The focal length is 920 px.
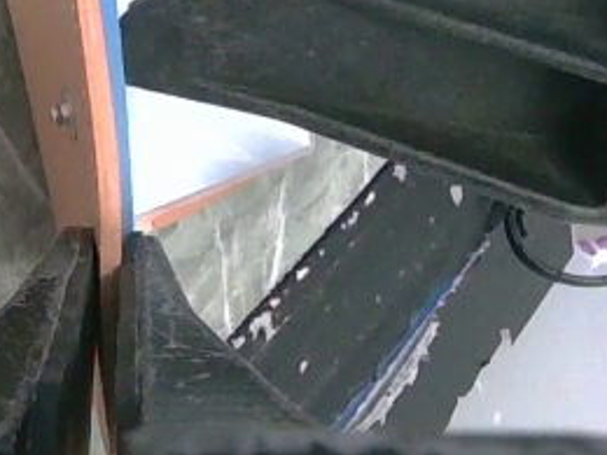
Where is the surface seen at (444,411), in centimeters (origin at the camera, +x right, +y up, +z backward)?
(5.1, -6.9, -36.4)

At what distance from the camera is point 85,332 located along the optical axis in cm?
10.0

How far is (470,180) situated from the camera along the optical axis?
14.7cm

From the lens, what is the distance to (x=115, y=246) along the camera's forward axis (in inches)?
5.07

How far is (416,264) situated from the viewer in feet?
1.106

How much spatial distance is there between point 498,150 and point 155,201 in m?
0.092

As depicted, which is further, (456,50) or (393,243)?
(393,243)

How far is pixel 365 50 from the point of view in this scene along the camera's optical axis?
5.66 inches

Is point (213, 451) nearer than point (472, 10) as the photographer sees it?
Yes

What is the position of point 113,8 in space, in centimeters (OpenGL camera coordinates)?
(-2.5, 2.9, -11.7)

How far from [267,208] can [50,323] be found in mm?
167

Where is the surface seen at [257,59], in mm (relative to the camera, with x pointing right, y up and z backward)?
(-7, 27, -144)

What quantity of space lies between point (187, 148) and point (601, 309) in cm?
33.0

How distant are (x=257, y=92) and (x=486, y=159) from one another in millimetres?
37

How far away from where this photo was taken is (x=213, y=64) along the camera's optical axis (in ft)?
0.473

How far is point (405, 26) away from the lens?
0.464ft

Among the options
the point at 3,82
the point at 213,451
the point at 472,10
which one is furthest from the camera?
the point at 3,82

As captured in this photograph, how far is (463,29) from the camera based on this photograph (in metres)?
0.136

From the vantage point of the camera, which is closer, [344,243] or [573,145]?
[573,145]

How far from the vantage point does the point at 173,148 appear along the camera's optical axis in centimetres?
22.1

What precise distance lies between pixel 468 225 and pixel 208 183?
0.517ft

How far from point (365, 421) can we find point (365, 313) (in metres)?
0.036

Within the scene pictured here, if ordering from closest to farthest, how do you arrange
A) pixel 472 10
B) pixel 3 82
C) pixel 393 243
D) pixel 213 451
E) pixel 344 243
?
pixel 213 451 < pixel 472 10 < pixel 3 82 < pixel 344 243 < pixel 393 243
